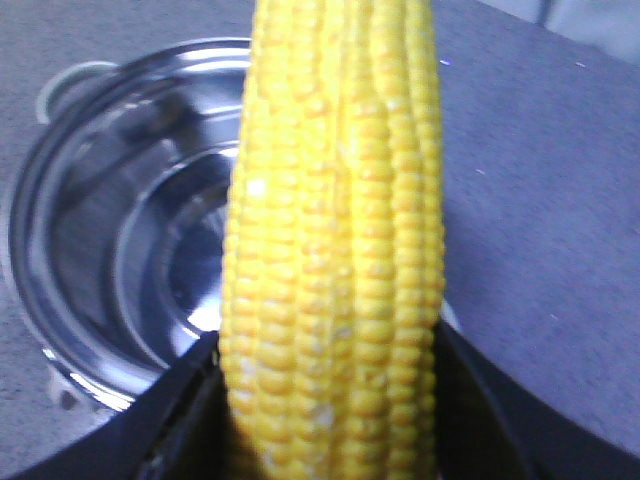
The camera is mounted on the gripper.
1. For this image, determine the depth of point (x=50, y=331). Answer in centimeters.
Around 24.6 cm.
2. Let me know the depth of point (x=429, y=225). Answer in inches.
I'd say 3.7 in.
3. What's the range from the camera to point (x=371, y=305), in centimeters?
Close to 8.6 cm.
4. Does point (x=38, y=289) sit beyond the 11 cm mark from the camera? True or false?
True.
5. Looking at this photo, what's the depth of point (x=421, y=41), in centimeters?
It's roughly 10.0 cm from the lens.
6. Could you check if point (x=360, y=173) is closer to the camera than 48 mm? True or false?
False.
